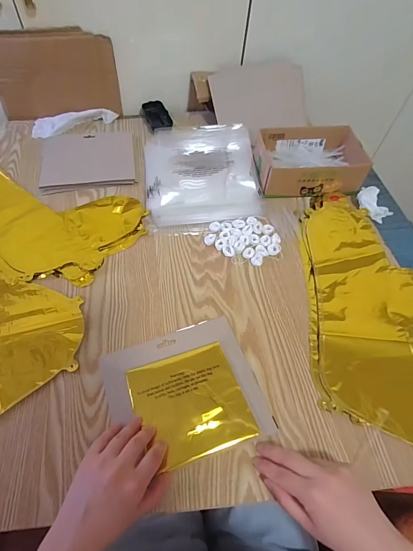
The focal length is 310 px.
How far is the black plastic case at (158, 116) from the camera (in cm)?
74.8
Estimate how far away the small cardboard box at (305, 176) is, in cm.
61.7
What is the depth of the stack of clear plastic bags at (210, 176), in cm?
63.9
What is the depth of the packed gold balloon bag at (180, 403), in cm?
41.5
